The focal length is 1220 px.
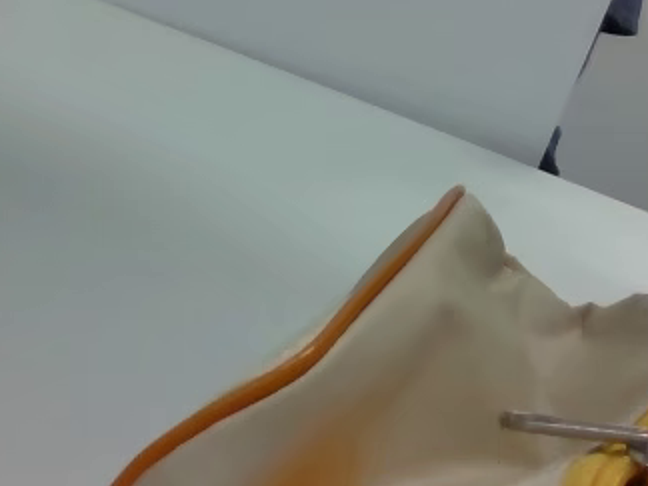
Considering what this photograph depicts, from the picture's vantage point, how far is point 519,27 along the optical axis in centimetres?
85.8

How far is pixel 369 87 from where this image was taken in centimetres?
88.4

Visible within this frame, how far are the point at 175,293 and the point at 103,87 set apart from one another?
9.63 inches

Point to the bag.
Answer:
[399,411]

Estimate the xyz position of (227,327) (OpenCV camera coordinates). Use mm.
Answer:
(-39, 34, 498)

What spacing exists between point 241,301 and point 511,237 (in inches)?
9.30

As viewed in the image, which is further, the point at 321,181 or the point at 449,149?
the point at 449,149

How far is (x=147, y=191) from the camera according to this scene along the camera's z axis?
0.596 meters

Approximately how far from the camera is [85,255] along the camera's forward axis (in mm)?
512

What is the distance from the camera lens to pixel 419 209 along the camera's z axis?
70.3 cm

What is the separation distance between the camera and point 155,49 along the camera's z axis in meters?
0.825

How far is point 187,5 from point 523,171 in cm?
26.9

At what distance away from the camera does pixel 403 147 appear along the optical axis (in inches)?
31.58

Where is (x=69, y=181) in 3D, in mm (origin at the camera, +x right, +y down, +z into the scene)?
(-122, -29, 574)

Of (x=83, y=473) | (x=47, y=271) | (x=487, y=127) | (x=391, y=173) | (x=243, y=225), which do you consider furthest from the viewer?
(x=487, y=127)

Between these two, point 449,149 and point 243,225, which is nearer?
point 243,225

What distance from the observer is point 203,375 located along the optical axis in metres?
0.458

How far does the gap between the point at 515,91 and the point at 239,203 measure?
31.7cm
